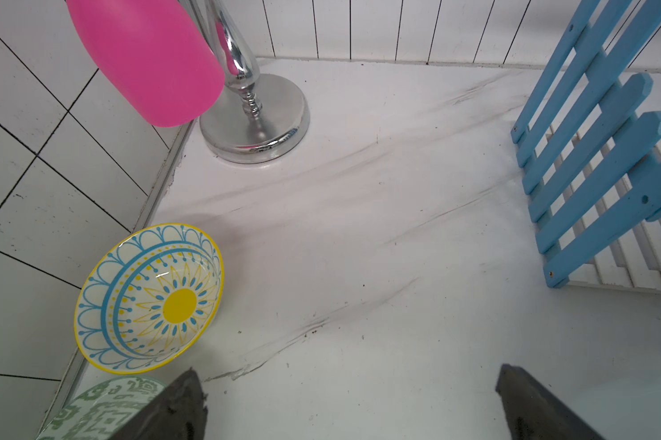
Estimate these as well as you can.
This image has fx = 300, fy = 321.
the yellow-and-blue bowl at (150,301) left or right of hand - Left
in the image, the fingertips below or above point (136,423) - Above
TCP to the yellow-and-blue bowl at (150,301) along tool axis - 16 centimeters
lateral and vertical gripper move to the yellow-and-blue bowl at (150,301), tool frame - 19 centimeters to the left and 12 centimeters down
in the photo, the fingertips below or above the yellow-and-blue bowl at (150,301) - Below
